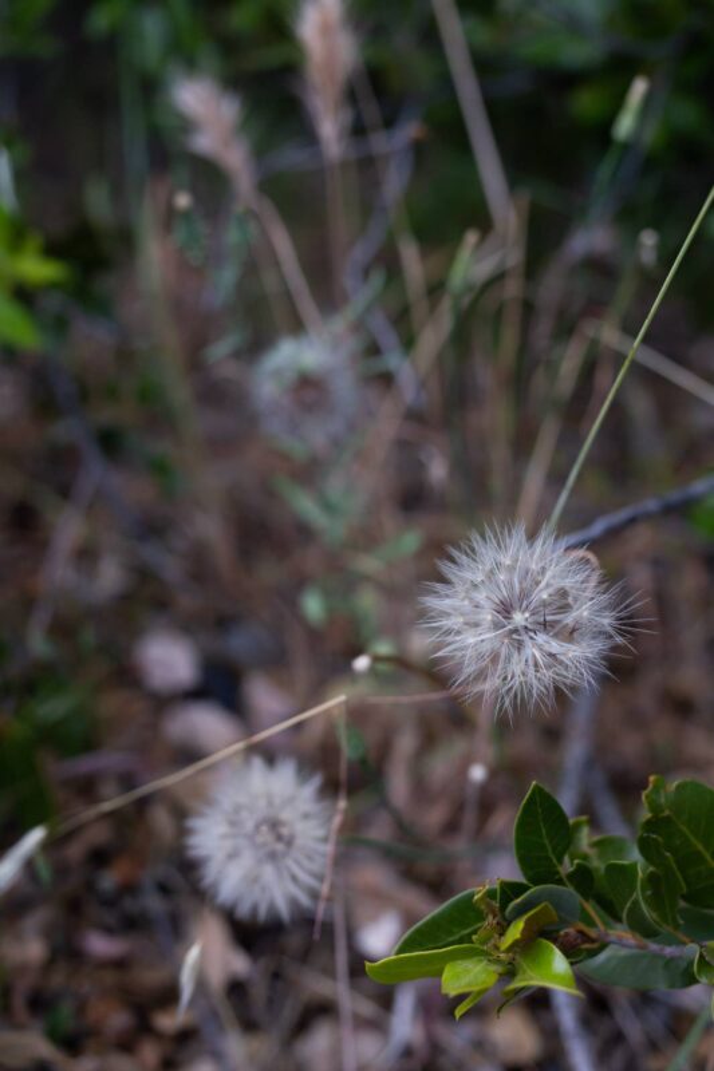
Order the small rock located at column 200, row 726 and the fluffy seedhead sphere located at column 521, row 617 by distance to the camera: which is closest? the fluffy seedhead sphere
Order the thin flower stem located at column 190, row 770 and the green leaf located at column 419, row 964 by distance to the camera: which is closest? the green leaf
please estimate depth for the glossy green leaf located at column 639, row 968
Answer in cm. approximately 28.7 cm
